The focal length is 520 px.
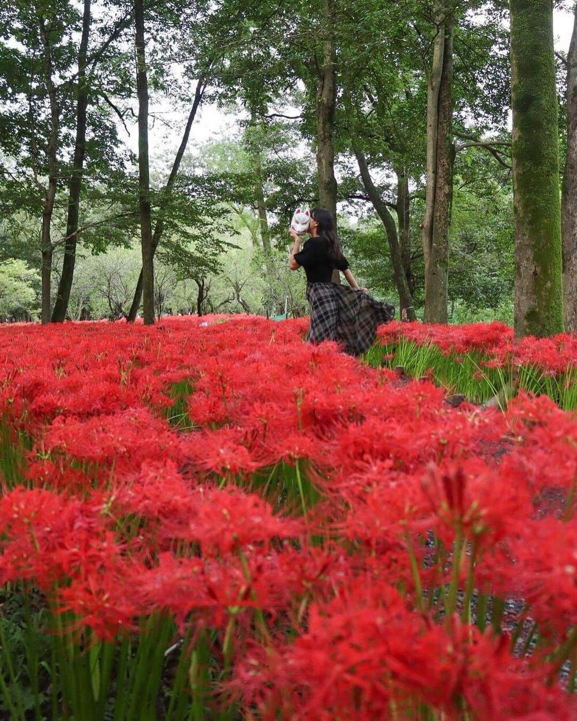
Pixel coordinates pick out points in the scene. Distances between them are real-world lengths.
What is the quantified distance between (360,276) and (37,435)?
1919cm

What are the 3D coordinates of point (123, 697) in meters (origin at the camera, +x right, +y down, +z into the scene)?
(-0.33, 0.67, 1.02)

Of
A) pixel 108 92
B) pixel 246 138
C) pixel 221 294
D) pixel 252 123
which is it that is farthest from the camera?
pixel 221 294

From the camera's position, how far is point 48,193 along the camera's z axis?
35.5 ft

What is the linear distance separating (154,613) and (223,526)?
0.86 ft

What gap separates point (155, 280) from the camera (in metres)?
37.3

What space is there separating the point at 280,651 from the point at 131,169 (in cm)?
1456

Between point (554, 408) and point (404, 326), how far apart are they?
5227 mm

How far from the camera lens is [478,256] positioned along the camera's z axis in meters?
17.7

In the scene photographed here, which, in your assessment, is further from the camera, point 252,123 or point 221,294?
point 221,294

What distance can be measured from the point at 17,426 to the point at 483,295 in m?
17.4

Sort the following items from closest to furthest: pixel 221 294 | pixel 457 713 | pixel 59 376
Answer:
pixel 457 713 → pixel 59 376 → pixel 221 294

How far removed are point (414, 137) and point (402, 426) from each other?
13151mm

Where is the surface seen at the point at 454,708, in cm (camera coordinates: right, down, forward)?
(17, 36, 53)

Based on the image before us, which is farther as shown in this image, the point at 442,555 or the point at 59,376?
the point at 59,376

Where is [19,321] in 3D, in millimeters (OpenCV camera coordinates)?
(-23018, -3360, 44156)

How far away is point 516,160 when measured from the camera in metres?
4.95

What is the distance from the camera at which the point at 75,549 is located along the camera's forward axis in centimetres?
79

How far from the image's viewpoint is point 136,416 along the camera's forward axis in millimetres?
1509

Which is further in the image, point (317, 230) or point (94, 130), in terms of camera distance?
point (94, 130)

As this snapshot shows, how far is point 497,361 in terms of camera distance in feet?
12.6

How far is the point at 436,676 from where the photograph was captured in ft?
1.69

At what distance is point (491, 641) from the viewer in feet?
1.94
